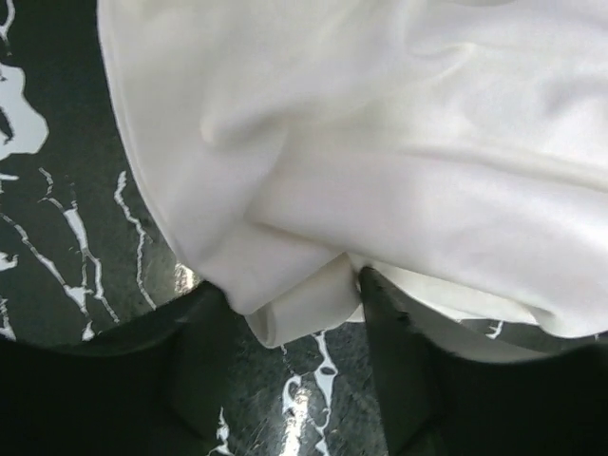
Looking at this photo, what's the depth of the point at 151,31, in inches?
Roughly 4.4 in from the viewpoint.
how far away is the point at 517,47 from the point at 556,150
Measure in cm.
It's about 3.8 cm.
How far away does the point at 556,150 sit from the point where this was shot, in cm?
That's 12.9 cm.
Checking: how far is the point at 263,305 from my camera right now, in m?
Roughly 0.131 m.
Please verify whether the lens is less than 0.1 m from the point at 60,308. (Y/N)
N.
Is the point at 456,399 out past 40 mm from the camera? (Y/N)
Y.
